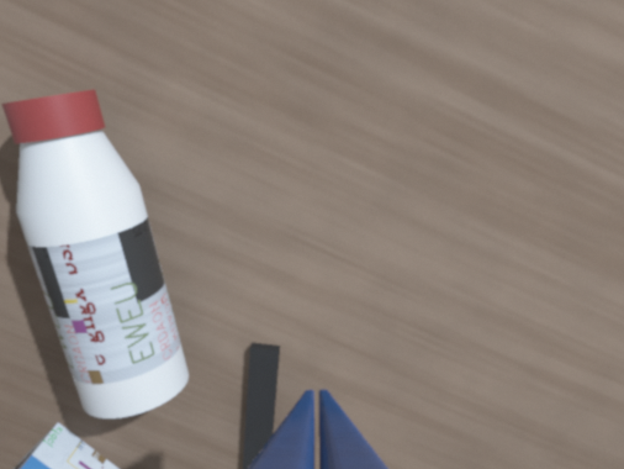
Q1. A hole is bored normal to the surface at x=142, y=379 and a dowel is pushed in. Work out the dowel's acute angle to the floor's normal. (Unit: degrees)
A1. 35

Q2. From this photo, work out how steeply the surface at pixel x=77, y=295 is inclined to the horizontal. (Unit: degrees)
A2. 1

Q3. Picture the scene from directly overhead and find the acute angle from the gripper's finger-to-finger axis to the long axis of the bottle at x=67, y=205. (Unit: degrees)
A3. 82

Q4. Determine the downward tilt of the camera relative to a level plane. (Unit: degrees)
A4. 73

